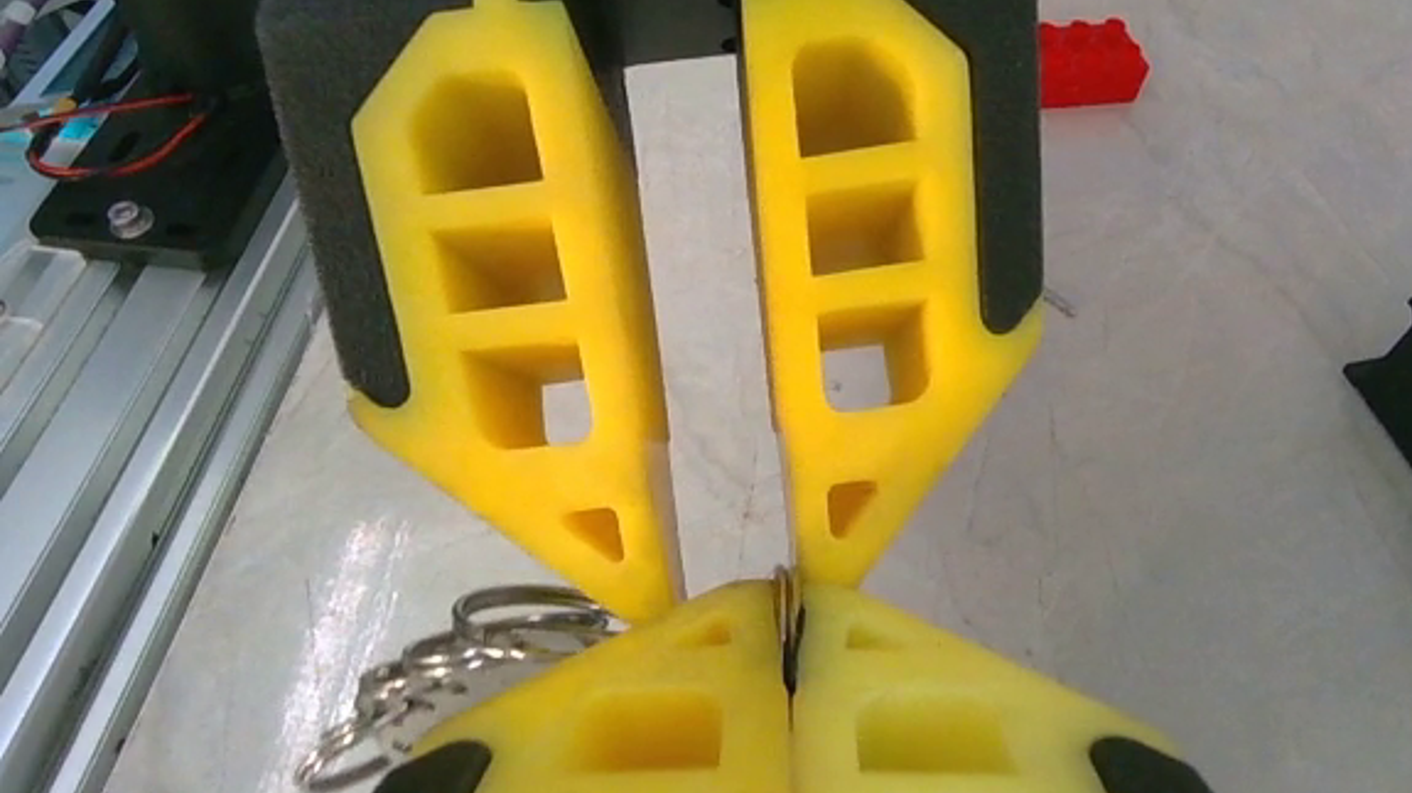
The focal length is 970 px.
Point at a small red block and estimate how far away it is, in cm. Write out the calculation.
Position in the image: (1093, 65)
Endpoints: (1092, 23), (1095, 104)
Apparent span = sqrt((1095 - 1092)**2 + (104 - 23)**2) = 81 px
Real span ~ 3.4 cm
Distance = focal length * real span / apparent span = 970 * 3.4 / 81 = 40.7 cm
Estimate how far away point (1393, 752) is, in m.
0.260
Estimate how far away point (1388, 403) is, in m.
0.320
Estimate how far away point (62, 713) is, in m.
0.248
